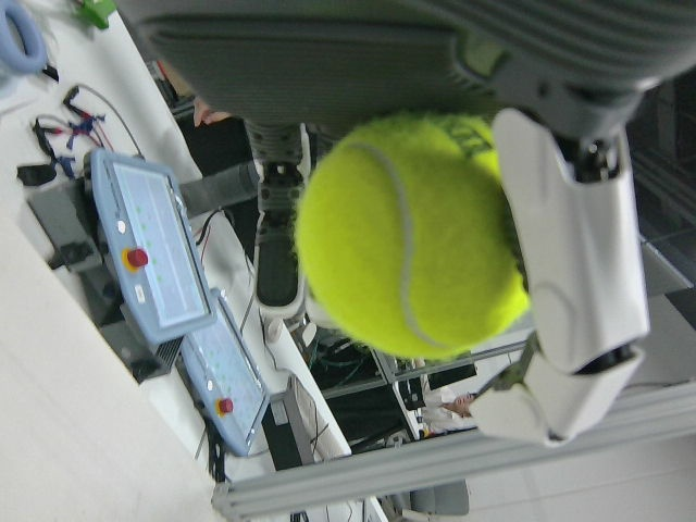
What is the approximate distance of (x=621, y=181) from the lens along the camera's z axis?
2.96 inches

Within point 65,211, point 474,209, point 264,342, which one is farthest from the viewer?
point 264,342

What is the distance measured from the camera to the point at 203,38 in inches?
3.02

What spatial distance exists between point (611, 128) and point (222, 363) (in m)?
0.82

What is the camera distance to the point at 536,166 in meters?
0.08

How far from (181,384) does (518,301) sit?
2.492ft

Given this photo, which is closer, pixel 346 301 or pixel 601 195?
pixel 601 195

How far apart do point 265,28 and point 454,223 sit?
4.6 centimetres

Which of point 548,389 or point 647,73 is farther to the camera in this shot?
point 548,389

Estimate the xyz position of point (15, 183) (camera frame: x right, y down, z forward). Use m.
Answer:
(-0.401, -0.091, 0.603)

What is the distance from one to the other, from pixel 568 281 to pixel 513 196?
16 mm

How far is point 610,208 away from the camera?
7.7cm

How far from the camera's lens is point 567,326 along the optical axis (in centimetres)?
8.5

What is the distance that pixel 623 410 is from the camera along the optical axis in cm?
57.1

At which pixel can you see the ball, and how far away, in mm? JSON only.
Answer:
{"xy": [409, 235], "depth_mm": 95}

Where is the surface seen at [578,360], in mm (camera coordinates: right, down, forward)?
(39, 17, 86)

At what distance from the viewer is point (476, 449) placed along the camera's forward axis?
61.1 cm

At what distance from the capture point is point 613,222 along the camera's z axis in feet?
0.25
